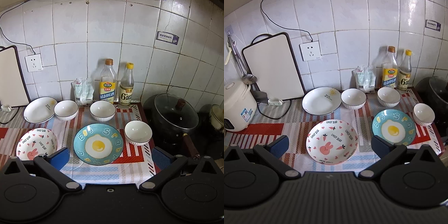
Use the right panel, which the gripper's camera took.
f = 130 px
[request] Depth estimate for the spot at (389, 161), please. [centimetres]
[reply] It's about 7.3 centimetres away.
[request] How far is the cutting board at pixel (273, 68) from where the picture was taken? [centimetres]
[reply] That's 56.6 centimetres.
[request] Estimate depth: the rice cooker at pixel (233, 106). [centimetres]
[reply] It's roughly 47.7 centimetres from the lens.
